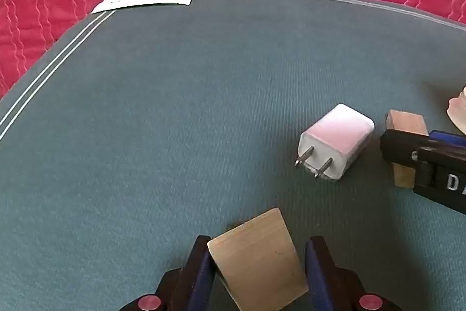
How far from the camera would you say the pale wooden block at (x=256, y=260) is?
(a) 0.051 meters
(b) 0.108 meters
b
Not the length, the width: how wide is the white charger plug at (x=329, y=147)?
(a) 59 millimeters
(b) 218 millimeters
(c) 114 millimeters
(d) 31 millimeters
d
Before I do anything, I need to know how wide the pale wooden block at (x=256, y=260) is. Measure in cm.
2.9 centimeters
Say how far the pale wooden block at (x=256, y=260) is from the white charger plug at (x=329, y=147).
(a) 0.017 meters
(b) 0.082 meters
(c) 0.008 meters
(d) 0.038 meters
b
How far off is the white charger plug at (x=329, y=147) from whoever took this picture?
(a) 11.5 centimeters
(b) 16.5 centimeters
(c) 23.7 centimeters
b
